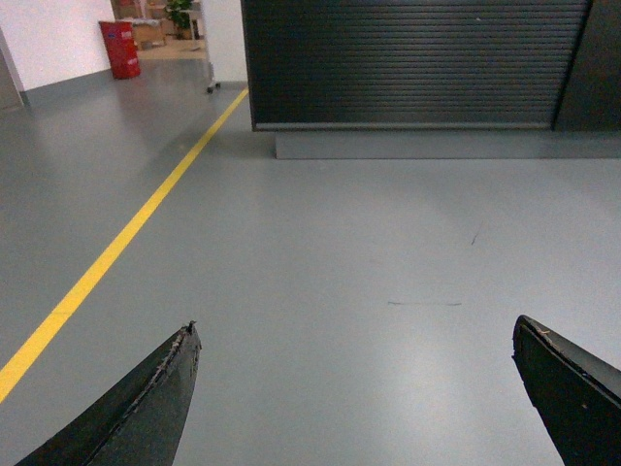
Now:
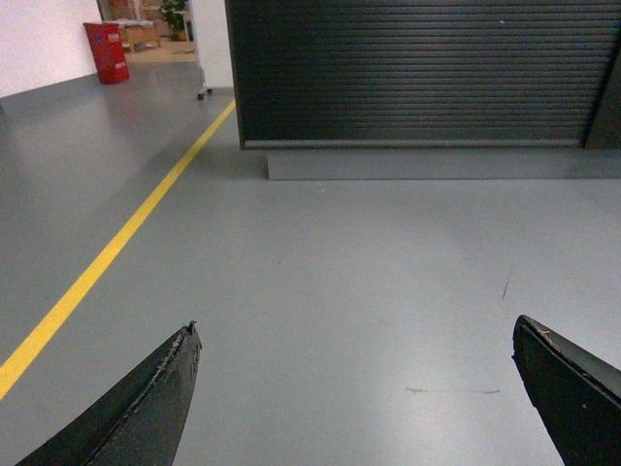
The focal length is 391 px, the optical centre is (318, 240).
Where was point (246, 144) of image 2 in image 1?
[258, 126]
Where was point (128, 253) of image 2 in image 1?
[161, 215]
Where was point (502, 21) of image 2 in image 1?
[478, 19]
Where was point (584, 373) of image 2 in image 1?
on the gripper
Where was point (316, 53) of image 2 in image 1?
[320, 47]
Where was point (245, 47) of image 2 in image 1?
[258, 41]
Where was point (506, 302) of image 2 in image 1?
[477, 248]
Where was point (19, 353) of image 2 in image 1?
[85, 283]
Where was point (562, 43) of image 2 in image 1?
[531, 38]
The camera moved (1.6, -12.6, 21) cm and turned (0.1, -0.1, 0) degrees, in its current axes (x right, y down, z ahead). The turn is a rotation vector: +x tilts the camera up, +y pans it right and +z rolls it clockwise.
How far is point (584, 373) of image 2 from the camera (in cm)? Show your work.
In image 1: it moves with the camera, so can't triangulate
Depth by eye: about 7.5 cm
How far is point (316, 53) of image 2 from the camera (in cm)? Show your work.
In image 1: (320, 47)
Lens distortion: small
Corrected for the turn = (320, 47) rotated by (-0.1, 0.1, 0) degrees = (321, 48)
Disparity in x = 321 - 316 = 5 px, too small to triangulate
Depth by eye: about 130.0 cm
